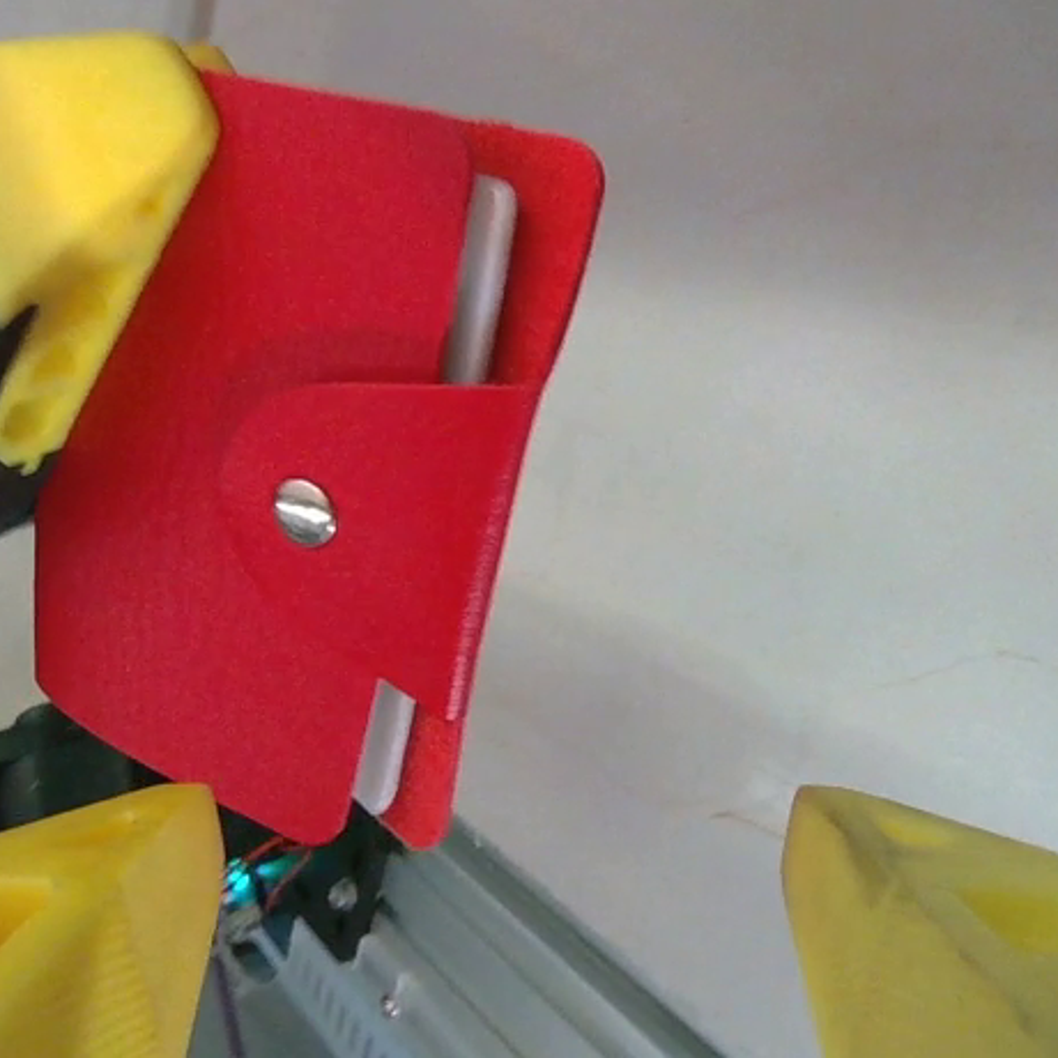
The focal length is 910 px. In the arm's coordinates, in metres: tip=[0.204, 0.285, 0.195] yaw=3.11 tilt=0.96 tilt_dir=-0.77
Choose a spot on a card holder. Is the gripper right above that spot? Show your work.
Card holder: at (288, 415)
Going straight down, the gripper lands at: (1045, 707)
Error right in the image: about -0.040 m
Error up in the image: about 0.049 m
Image right, in the arm's axes = (cos(yaw), sin(yaw)) = (cos(3.11), sin(3.11)) = (-1.000, 0.032)
Image up, in the arm's axes = (-sin(yaw), cos(yaw)) = (-0.032, -1.000)
Move = error right * image right + error up * image up = -0.040 * (-1.000, 0.032) + 0.049 * (-0.032, -1.000) = (0.038, -0.050) m
Goal = tip + move = (0.204, 0.285) + (0.038, -0.050) = (0.242, 0.235) m
Distance to move = sqrt(0.038^2 + (-0.050)^2) = 0.063 m
Lined up (within 0.02 m)? 0.063 >= 0.02, so no
